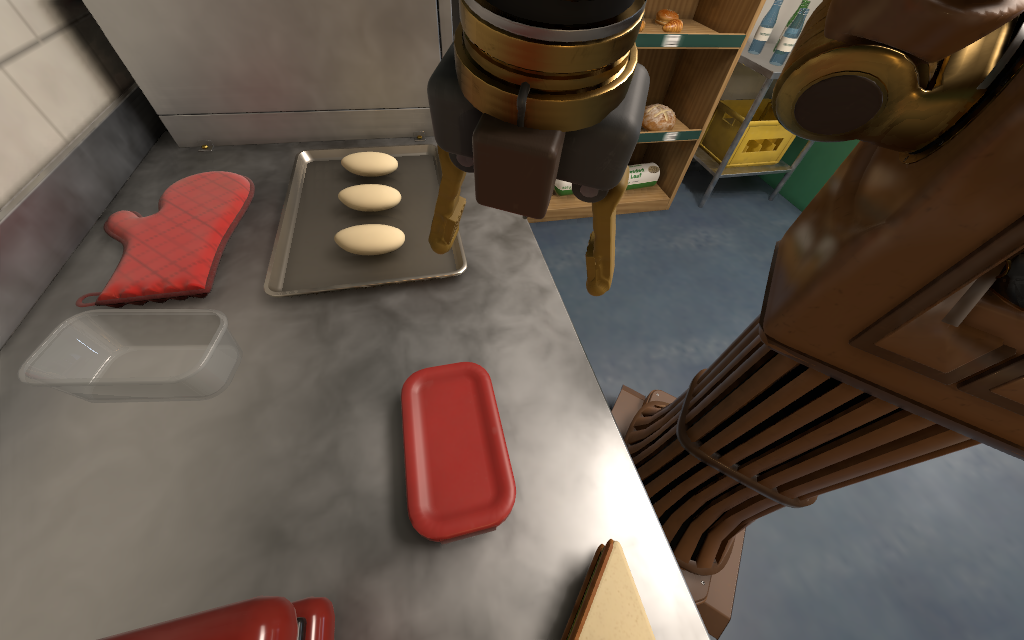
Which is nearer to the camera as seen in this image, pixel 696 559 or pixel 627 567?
pixel 627 567

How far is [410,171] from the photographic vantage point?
2.297ft

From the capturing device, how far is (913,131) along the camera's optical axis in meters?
0.30

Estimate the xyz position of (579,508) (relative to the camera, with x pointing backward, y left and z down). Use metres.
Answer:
(-0.346, -0.065, 0.181)

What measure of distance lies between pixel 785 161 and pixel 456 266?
2823 mm

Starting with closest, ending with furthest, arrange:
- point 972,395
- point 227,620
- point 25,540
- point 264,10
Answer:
point 227,620 → point 25,540 → point 972,395 → point 264,10

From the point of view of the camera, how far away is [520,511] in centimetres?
34.1

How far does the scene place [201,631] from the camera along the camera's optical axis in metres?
0.19

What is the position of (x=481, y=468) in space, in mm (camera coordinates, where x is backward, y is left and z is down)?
(-341, 29, 141)

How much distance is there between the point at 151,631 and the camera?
19.2cm

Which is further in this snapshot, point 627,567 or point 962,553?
point 962,553

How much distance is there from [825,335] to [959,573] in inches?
57.24

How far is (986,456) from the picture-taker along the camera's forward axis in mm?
1352

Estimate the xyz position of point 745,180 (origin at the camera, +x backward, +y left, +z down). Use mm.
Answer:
(-2547, -1655, -988)

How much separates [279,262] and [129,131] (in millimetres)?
457

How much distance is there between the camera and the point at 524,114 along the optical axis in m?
0.13

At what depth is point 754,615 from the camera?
1008 mm

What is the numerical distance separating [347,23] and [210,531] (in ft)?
2.49

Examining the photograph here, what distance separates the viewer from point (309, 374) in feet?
1.37

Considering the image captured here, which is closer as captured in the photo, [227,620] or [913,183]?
[227,620]

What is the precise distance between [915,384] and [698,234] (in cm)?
192.8

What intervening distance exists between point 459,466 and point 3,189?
0.66 m

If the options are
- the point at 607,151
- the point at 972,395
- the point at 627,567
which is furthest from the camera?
the point at 972,395
